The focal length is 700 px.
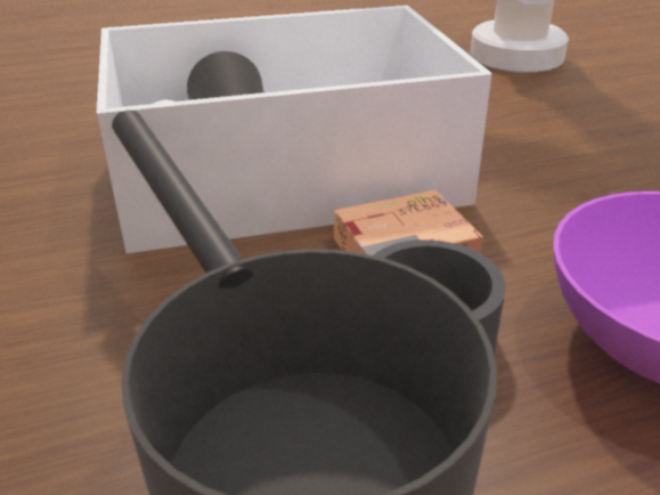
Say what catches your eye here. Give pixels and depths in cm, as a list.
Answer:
- pot (302, 408): 41.5 cm

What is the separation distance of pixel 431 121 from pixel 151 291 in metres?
0.26

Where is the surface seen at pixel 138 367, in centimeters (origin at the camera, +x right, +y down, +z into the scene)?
(-9.0, 5.7, 33.0)

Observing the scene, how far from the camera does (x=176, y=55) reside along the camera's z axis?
0.67 meters

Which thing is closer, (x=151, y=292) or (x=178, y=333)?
(x=178, y=333)

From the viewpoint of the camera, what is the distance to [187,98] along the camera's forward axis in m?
0.70

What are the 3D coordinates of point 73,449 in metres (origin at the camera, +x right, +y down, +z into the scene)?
(-0.145, 0.115, 0.397)

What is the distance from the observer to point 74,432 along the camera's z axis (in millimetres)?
407

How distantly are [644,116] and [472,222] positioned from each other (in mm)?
315

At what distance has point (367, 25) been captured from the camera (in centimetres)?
70.5

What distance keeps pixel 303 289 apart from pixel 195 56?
1.199ft

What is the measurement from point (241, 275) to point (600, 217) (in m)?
0.27

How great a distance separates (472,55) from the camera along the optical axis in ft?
3.02

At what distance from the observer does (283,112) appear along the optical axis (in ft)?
1.72

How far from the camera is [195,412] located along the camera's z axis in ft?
1.32

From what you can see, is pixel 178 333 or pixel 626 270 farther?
pixel 626 270

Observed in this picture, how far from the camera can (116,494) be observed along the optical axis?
1.221 ft
